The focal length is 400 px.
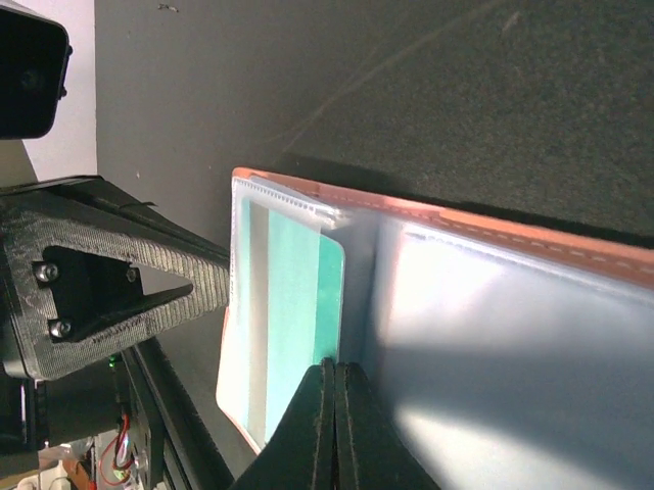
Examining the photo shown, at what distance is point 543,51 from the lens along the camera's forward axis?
0.212ft

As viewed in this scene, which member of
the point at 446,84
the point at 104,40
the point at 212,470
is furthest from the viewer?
the point at 104,40

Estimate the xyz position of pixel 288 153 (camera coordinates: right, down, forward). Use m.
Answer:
(-0.011, -0.030, 0.131)

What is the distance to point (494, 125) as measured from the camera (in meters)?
0.07

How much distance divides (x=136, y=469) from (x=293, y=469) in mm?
350

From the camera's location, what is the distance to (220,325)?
0.623ft

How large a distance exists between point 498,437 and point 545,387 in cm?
1.5

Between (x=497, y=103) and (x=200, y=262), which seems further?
(x=200, y=262)

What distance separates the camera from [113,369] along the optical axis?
342mm

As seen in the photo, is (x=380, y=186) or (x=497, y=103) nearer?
(x=497, y=103)

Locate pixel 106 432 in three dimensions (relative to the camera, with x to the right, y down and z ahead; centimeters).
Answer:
(-20.3, 17.5, 37.1)

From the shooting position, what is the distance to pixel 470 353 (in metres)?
0.08

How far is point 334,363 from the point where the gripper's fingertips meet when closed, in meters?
0.005

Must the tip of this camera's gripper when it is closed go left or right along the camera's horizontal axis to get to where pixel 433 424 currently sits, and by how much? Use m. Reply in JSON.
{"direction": "right", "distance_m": 0.021}

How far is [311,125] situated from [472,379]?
3.22 inches

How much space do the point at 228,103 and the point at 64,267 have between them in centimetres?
9.0

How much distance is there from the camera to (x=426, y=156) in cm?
8.5

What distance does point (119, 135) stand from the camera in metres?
0.38

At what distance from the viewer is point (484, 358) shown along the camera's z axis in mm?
76

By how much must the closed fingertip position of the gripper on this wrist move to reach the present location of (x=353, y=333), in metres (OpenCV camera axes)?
(0.005, -0.012, 0.004)

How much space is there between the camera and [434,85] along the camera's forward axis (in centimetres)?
8.3

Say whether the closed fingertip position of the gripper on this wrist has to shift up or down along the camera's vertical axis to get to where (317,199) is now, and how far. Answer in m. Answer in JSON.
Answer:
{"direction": "up", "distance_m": 0.046}

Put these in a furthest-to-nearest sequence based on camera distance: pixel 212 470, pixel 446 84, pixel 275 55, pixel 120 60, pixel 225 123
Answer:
pixel 120 60 > pixel 212 470 > pixel 225 123 > pixel 275 55 > pixel 446 84

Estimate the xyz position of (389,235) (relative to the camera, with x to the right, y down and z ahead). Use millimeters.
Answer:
(16, -3, 94)

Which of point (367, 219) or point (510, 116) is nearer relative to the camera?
point (510, 116)

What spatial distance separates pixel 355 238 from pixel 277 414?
6.8cm

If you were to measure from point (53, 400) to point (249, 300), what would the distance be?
27.3 cm
